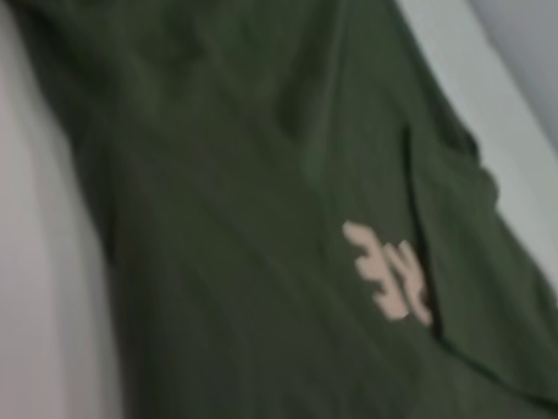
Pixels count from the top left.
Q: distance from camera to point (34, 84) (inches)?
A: Roughly 10.3 in from the viewpoint.
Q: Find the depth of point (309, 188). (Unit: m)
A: Its depth is about 0.370 m.
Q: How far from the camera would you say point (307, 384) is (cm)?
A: I'd estimate 28.9 cm.
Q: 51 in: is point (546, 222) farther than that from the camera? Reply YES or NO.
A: NO
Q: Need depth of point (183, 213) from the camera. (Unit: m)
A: That's 0.272 m.
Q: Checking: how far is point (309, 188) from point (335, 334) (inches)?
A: Approximately 3.1 in.
